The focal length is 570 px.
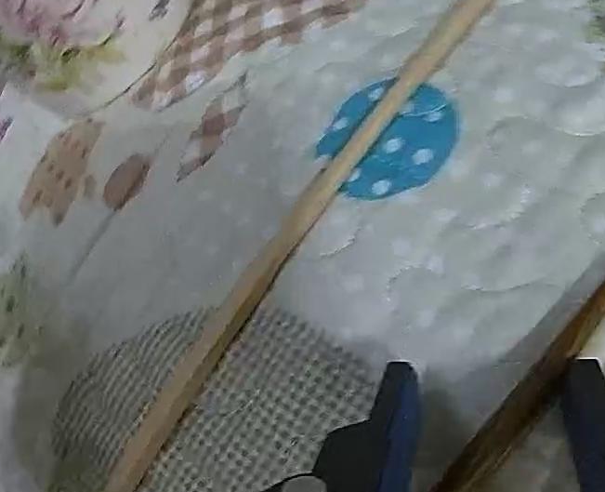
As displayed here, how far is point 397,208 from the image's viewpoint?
5.87 inches

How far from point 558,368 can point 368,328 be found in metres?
0.047

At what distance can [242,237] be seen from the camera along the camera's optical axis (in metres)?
0.167

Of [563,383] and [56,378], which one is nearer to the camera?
[563,383]

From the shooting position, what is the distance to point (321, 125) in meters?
0.173

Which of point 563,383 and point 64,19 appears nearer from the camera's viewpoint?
point 563,383

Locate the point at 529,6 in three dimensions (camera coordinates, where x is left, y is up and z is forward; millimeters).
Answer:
(-68, 76, 159)

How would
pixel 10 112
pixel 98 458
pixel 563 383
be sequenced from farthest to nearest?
pixel 10 112 → pixel 98 458 → pixel 563 383

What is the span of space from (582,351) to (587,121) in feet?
0.207

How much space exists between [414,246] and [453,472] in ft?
0.185

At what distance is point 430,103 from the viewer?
158mm

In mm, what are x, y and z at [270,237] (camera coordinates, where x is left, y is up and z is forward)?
(9, 2, 163)

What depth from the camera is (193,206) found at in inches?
7.13

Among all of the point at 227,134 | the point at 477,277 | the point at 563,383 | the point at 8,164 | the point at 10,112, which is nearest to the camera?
the point at 563,383

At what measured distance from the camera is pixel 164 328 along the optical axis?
166 millimetres

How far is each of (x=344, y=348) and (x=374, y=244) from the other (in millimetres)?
28

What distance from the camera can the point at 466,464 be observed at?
0.115m

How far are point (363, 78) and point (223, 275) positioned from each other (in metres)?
0.073

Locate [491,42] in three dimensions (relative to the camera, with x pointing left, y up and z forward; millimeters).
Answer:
(-55, 62, 159)

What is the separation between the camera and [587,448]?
8.5 cm

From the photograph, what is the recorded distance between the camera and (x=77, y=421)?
16.8cm

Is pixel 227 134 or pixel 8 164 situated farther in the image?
pixel 8 164

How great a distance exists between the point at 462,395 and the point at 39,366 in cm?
14.5
